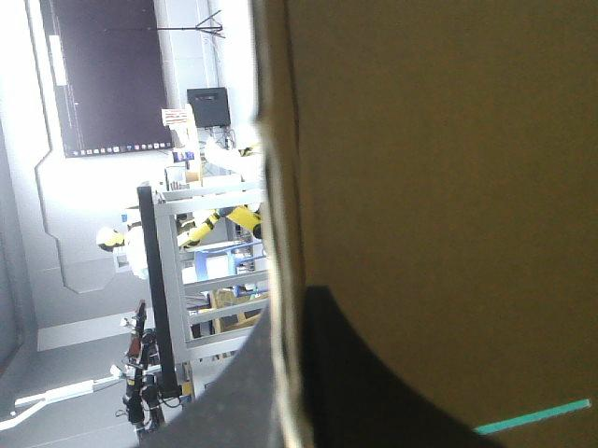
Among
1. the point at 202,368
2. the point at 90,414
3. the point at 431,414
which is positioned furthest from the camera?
the point at 90,414

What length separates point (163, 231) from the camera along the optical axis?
210.3 centimetres

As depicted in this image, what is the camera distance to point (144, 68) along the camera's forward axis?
20.080 ft

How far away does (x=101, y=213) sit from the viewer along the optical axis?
6.327 meters

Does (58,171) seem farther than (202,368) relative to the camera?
Yes

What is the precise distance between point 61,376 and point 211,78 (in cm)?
425.8

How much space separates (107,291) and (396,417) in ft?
23.490

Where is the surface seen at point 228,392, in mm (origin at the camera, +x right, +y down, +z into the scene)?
(-10, 30, 72)

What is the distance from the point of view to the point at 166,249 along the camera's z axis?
210.4 cm

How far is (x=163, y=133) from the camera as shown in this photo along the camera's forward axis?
248.83 inches

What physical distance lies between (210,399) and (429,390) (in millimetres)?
122

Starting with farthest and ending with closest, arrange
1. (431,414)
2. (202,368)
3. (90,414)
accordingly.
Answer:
(90,414), (202,368), (431,414)

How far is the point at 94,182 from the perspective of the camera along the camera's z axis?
6245mm

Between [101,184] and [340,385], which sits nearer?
[340,385]

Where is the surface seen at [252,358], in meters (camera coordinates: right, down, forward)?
(-0.008, 0.028, 0.083)

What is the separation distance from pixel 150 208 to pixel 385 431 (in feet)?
6.889

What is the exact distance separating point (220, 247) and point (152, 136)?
177.8 centimetres

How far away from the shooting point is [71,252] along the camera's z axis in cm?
632.5

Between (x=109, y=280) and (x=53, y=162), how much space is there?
1773 mm

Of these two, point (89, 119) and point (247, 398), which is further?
point (89, 119)

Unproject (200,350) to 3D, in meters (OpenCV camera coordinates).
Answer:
(-0.433, 0.683, 2.116)

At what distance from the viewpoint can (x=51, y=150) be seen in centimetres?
602.5

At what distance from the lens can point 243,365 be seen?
3.18 inches
